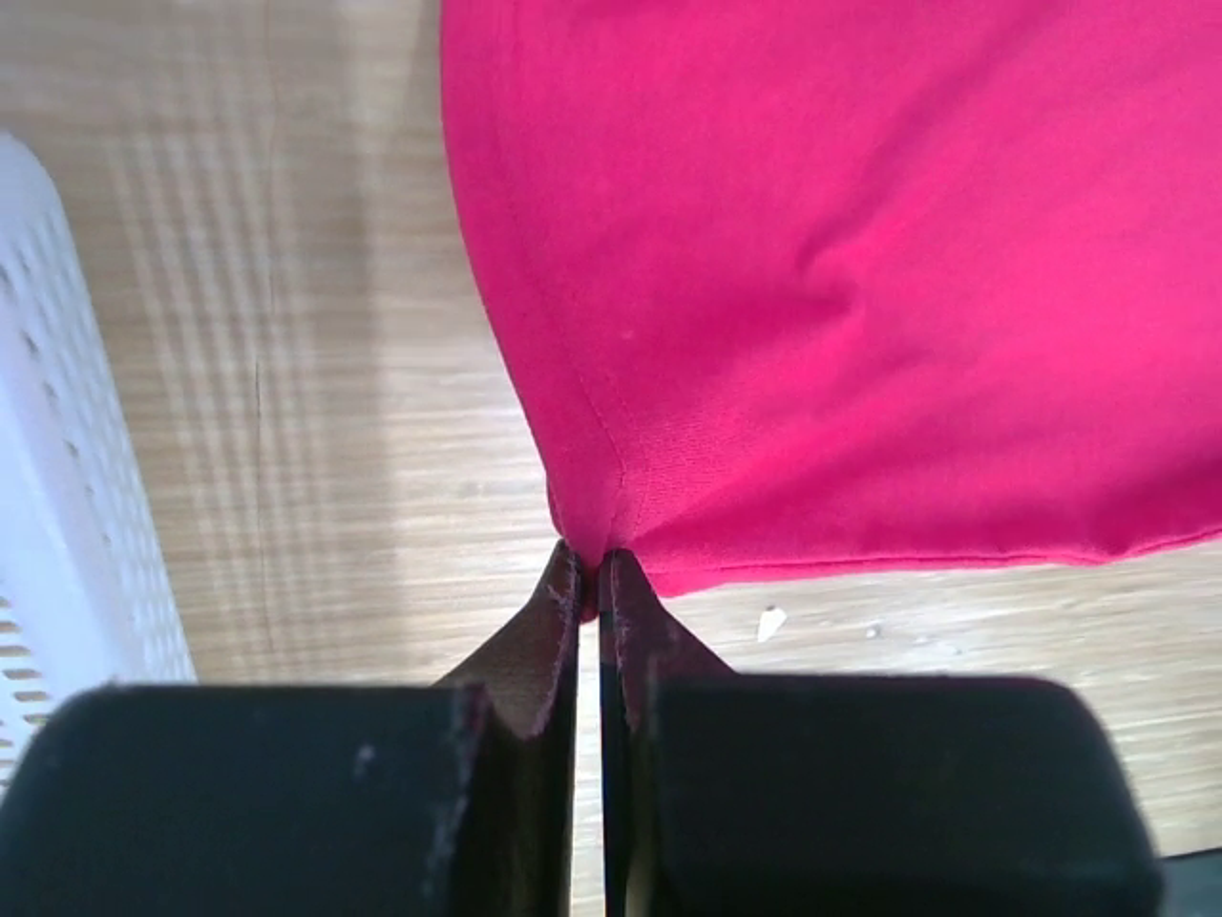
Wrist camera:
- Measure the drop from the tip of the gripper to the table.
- about 8.2 centimetres
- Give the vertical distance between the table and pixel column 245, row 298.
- about 0.0 centimetres
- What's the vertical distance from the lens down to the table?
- about 20.0 centimetres
